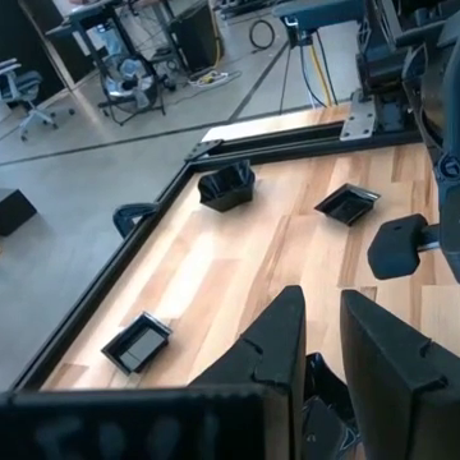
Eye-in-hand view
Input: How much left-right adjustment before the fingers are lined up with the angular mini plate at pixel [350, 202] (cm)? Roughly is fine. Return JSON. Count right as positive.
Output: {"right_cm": 7}
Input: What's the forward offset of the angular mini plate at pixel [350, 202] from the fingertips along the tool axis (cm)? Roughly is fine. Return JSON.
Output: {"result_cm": 42}
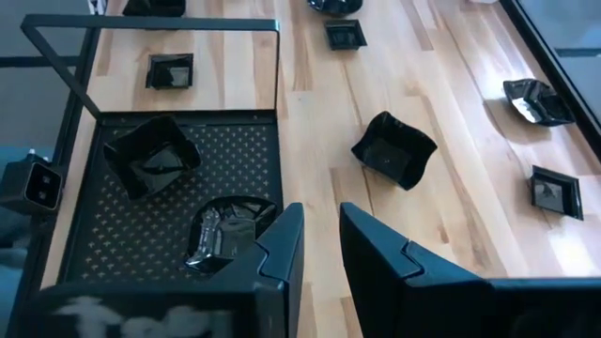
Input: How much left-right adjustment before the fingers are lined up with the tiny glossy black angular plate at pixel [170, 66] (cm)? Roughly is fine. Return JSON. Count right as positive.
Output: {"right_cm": -20}
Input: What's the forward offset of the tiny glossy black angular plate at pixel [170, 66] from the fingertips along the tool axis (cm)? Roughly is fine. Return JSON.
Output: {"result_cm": 36}
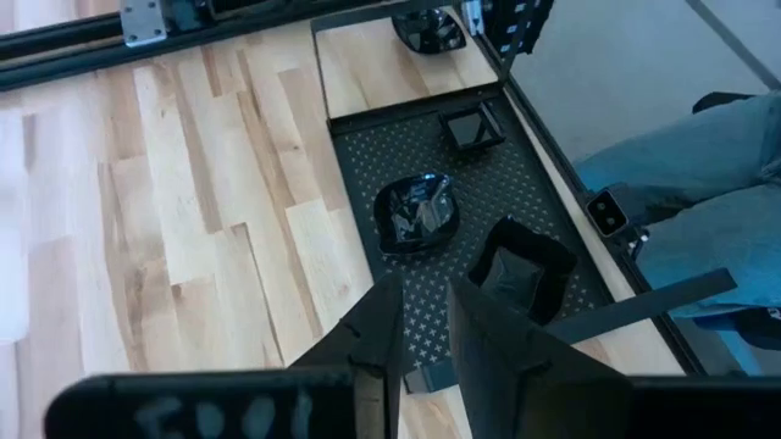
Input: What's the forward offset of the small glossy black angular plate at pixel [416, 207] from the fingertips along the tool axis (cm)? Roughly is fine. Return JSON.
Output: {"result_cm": 30}
